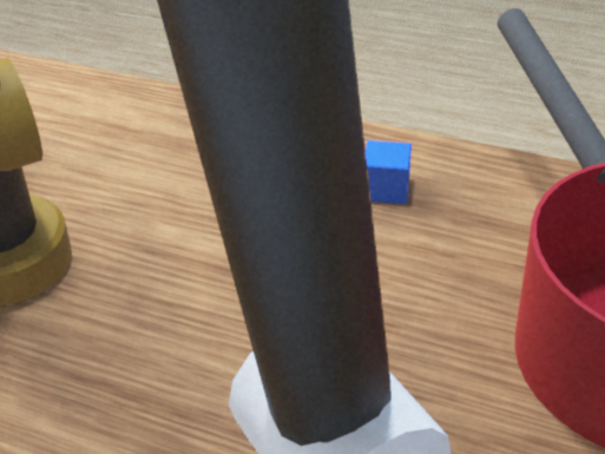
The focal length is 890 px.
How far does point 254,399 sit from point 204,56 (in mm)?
204

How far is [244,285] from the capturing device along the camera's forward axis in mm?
323

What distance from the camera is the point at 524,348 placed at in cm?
55.6

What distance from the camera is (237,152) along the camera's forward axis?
10.66 inches

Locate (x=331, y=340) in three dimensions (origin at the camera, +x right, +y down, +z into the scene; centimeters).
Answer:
(1.1, 4.2, 33.1)

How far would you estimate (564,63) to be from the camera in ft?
7.68

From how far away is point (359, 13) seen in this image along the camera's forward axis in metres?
2.59

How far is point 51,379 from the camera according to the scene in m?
0.57

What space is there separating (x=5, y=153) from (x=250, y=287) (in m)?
0.30

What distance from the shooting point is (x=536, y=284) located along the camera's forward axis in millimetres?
519

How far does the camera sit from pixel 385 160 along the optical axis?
2.254ft

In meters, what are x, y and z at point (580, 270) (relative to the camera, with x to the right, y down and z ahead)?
(0.195, 0.031, 0.629)

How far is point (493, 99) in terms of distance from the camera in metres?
2.21

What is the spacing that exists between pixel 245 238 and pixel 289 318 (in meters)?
0.04

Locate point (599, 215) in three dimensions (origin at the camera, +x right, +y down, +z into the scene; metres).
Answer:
(0.199, -0.008, 0.601)
